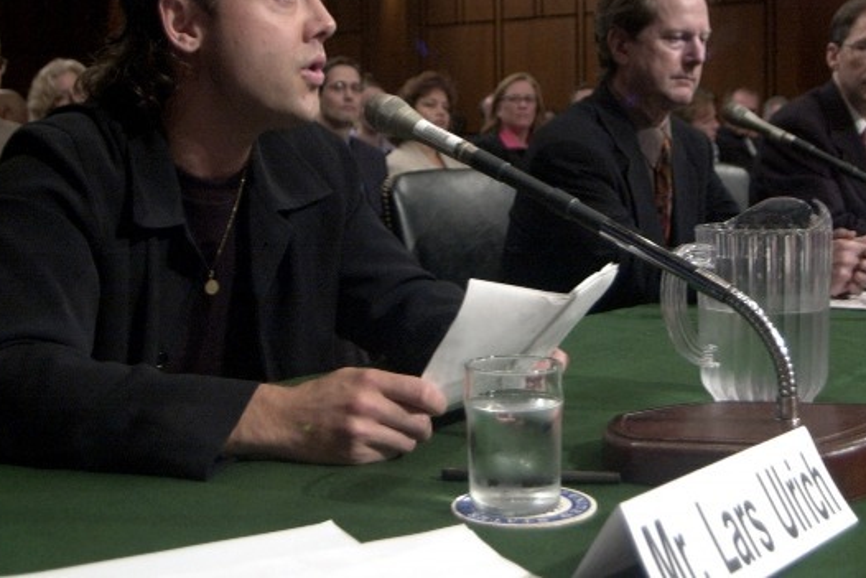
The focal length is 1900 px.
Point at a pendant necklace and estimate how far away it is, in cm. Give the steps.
Location: (226, 236)
Edge pixels: (208, 293), (247, 167)
Size in the image = √((247 - 208)² + (293 - 167)²) = 132 px
Physical size ≈ 13.3 cm
Distance from the camera = focal length · physical size / size in the image = 1900 · 13.3 / 132 = 191.4 cm
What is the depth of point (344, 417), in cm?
149.8
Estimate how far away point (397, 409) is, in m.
1.511
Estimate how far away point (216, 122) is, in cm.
195.9
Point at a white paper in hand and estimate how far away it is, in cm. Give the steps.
Location: (509, 325)
Edge pixels: (423, 371), (618, 272)
Size in the image = √((618 - 423)² + (371 - 272)²) = 219 px
Physical size ≈ 18.0 cm
Distance from the camera = focal length · physical size / size in the image = 1900 · 18.0 / 219 = 156.2 cm
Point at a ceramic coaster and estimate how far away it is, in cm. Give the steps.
Location: (549, 519)
Edge pixels: (455, 514), (595, 509)
Size in the image = √((595 - 455)² + (514 - 509)²) = 140 px
Physical size ≈ 10.2 cm
Distance from the camera = focal length · physical size / size in the image = 1900 · 10.2 / 140 = 138.4 cm
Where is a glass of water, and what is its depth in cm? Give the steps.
Location: (514, 433)
Edge pixels: (512, 356), (516, 516)
Size in the image = √((516 - 512)² + (516 - 356)²) = 160 px
Physical size ≈ 11.5 cm
Distance from the camera = focal length · physical size / size in the image = 1900 · 11.5 / 160 = 136.6 cm
